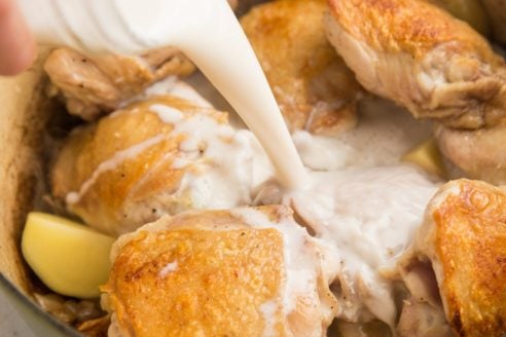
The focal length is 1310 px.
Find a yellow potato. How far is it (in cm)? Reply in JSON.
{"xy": [66, 255], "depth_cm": 66.7}
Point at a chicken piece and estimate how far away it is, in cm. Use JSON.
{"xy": [225, 296], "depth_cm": 57.4}
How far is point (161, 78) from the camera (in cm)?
72.7
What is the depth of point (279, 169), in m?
0.677
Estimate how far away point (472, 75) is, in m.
0.686
